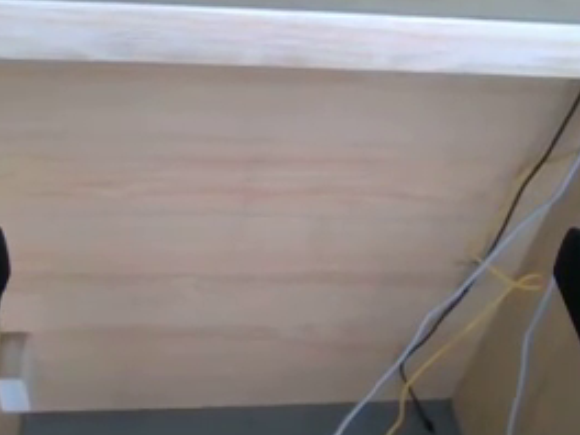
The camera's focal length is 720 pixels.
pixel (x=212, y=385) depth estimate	1161mm.
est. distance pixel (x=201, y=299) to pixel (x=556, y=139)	501mm.
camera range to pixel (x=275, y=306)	1053mm.
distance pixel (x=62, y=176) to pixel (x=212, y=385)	476mm.
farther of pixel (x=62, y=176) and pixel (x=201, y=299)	Pixel (x=201, y=299).
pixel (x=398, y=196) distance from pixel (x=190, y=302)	320mm.
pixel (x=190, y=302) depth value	1019mm.
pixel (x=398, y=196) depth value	951mm.
